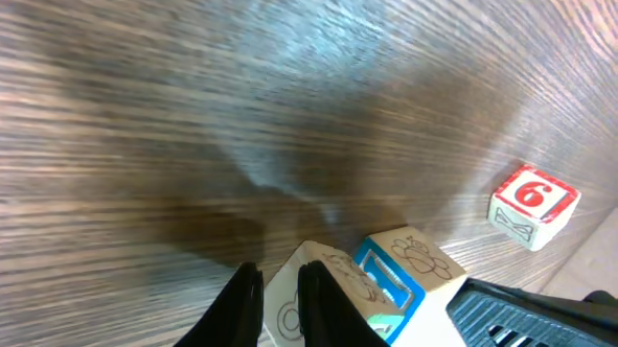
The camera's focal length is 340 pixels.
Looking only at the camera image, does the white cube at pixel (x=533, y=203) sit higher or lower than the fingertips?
In the camera image, the white cube at pixel (x=533, y=203) appears higher than the fingertips.
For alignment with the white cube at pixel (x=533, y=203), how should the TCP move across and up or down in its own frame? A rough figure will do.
Shift 132 mm right and 26 mm down.
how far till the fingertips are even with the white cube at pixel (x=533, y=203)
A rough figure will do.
Still 78 mm.
